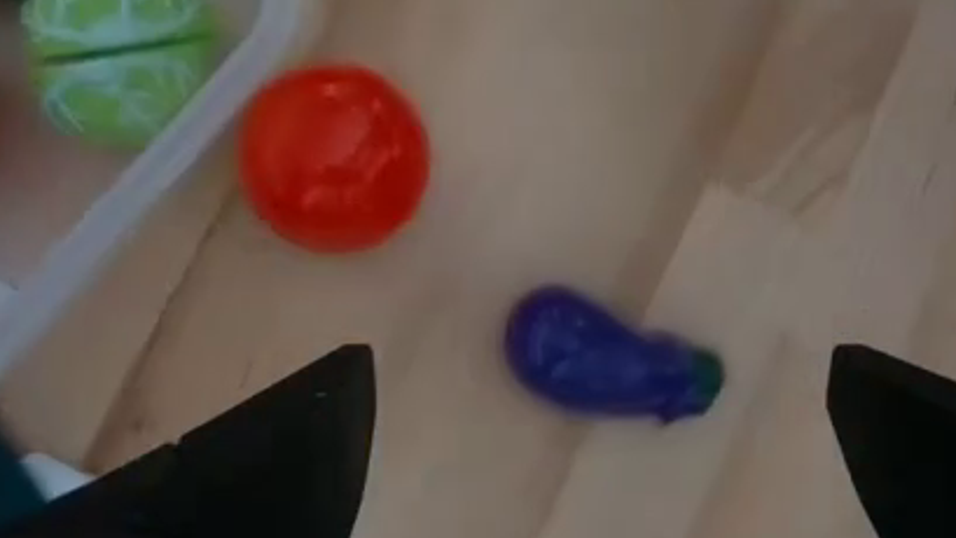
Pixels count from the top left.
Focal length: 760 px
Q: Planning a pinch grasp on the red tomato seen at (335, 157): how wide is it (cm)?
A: 5.1cm
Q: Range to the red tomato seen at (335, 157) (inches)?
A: 8.0in
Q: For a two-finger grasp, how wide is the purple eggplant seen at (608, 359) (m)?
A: 0.030m
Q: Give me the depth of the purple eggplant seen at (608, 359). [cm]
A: 22.7cm
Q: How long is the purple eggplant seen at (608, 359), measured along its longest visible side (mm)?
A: 70mm
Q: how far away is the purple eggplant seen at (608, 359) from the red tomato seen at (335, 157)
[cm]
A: 9.7cm
